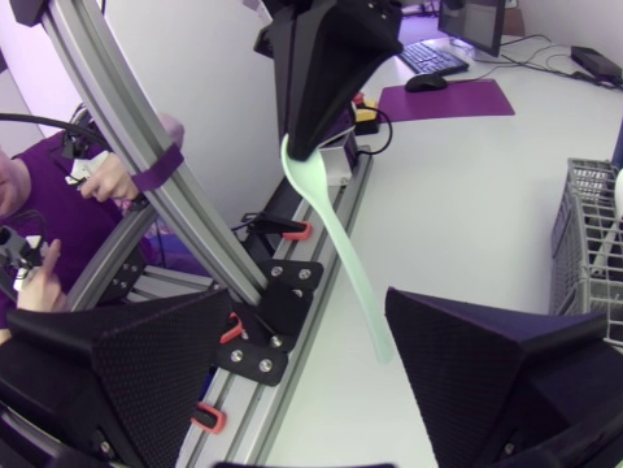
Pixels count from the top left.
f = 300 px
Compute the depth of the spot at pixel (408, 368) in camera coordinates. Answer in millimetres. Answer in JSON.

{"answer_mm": 90}

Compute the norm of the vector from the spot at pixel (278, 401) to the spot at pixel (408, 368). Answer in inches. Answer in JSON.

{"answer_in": 8.9}

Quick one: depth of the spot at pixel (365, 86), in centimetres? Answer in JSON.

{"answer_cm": 86.5}

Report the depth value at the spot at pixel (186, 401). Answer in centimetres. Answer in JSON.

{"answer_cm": 6.7}

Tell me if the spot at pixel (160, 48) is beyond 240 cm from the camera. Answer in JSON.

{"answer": false}

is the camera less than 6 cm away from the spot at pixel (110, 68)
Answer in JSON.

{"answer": false}

